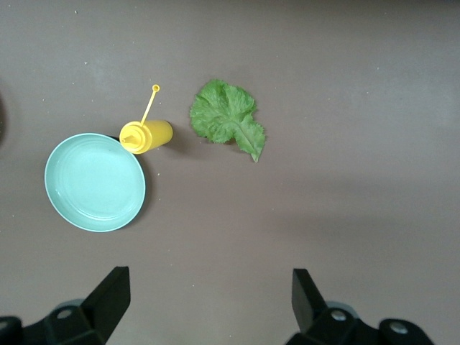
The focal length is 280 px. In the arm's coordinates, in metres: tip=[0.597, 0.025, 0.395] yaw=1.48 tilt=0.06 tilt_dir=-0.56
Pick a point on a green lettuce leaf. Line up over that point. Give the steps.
Green lettuce leaf: pixel (228, 118)
Where the gripper would land: (229, 170)
Gap right in the image: about 0.000 m
Gap up in the image: about 0.099 m
Image right, in the arm's axes = (cos(yaw), sin(yaw)) = (cos(1.48), sin(1.48)) = (0.091, 0.996)
Image up, in the arm's axes = (-sin(yaw), cos(yaw)) = (-0.996, 0.091)
Move = gap right * image right + gap up * image up = 0.000 * (0.091, 0.996) + 0.099 * (-0.996, 0.091) = (-0.099, 0.009) m
Target = tip + move = (0.597, 0.025) + (-0.099, 0.009) = (0.498, 0.034) m
Distance to move = sqrt((-0.099)^2 + 0.009^2) = 0.099 m
Lined up to begin with (within 0.02 m)? 0.099 >= 0.02, so no
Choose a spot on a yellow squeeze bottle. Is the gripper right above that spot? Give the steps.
Yellow squeeze bottle: pixel (147, 136)
Where the gripper would land: (229, 170)
Gap right in the image: about -0.116 m
Gap up in the image: about 0.074 m
Image right, in the arm's axes = (cos(yaw), sin(yaw)) = (cos(1.48), sin(1.48)) = (0.091, 0.996)
Image up, in the arm's axes = (-sin(yaw), cos(yaw)) = (-0.996, 0.091)
Move = gap right * image right + gap up * image up = -0.116 * (0.091, 0.996) + 0.074 * (-0.996, 0.091) = (-0.084, -0.109) m
Target = tip + move = (0.597, 0.025) + (-0.084, -0.109) = (0.513, -0.084) m
Distance to move = sqrt((-0.084)^2 + (-0.109)^2) = 0.138 m
Lined up (within 0.02 m)? 0.138 >= 0.02, so no
